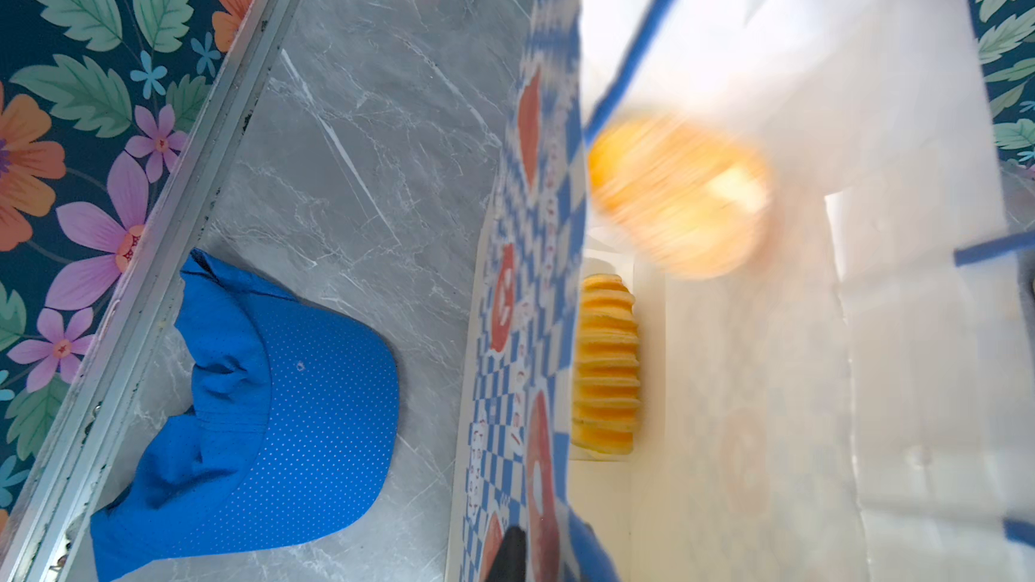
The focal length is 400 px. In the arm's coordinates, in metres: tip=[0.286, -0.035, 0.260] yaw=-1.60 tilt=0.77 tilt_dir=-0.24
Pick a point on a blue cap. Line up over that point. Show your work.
Blue cap: at (261, 471)
Spot straight below the gripper: (549, 552)
Offset right in the picture ≈ -0.150 m
Offset up in the picture ≈ 0.008 m
Picture right, in the arm's axes = (cos(yaw), sin(yaw)) = (cos(-1.60), sin(-1.60)) = (-0.029, -1.000)
Picture up, in the arm's axes = (-sin(yaw), cos(yaw)) = (1.000, -0.029)
Move = offset right · picture right + offset up · picture up = -0.150 · (-0.029, -1.000) + 0.008 · (1.000, -0.029) = (0.012, 0.150) m
Goal = tip + move = (0.286, -0.035) + (0.012, 0.150) = (0.298, 0.115) m
Distance to move = √(0.012² + 0.150²) = 0.150 m
Already lined up (within 0.02 m)? 0.150 ≥ 0.02, so no
